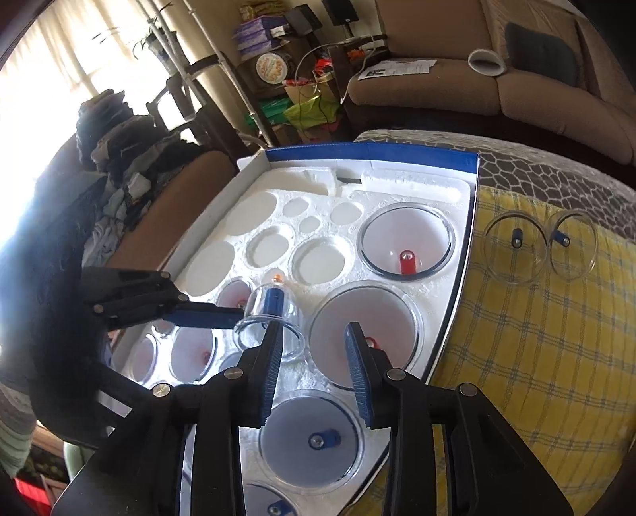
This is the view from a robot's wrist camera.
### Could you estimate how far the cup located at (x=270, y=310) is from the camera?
about 153 mm

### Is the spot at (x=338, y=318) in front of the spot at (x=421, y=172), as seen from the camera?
yes

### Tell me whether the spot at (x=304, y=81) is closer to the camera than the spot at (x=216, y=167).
no

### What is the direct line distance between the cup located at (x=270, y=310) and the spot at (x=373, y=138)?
about 422 mm

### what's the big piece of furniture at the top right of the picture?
it's a brown sofa with cushions on it.

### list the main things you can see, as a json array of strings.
["white foam tray", "clear round glassware", "black gripper jaws", "yellow plaid cloth", "brown sofa", "dark cushion", "pile of clothes", "curtain", "green bag"]

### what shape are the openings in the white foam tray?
round

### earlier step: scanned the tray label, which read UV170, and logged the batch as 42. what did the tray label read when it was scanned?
UV170

